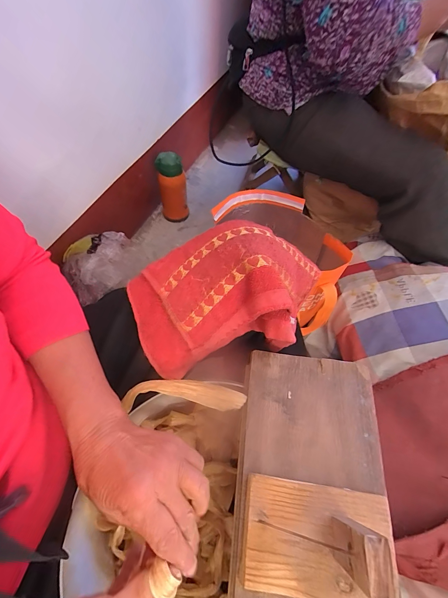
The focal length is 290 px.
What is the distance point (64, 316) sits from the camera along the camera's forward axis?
11.85 inches

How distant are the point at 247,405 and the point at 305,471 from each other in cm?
9.3

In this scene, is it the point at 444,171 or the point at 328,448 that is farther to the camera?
the point at 444,171

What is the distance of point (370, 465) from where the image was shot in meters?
0.327

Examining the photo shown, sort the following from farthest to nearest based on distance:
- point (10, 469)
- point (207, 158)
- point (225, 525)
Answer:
1. point (207, 158)
2. point (225, 525)
3. point (10, 469)

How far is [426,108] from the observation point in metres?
0.528

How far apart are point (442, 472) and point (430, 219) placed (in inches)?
18.31

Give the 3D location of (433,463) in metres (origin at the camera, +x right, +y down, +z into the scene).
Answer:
(0.349, 0.273, 0.477)

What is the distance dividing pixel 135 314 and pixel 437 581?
2.017 feet

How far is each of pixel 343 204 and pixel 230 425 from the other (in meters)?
0.691

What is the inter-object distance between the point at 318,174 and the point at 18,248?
2.055 feet

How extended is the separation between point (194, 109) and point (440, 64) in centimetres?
65.3

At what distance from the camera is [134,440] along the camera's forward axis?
26.2 cm

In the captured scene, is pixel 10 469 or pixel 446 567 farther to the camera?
pixel 446 567

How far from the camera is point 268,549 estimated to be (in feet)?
0.888

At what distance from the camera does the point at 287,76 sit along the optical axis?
1.990 ft

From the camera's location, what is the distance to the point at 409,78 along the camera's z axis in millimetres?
545

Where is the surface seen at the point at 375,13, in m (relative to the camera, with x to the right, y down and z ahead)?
(0.231, -0.434, 0.437)

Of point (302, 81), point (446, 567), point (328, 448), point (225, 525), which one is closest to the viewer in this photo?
point (328, 448)

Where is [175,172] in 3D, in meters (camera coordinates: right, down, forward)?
(-0.132, -0.345, 0.785)

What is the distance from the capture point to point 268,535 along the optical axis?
0.902 feet

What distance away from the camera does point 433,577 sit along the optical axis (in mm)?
446

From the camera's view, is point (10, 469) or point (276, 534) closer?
point (10, 469)
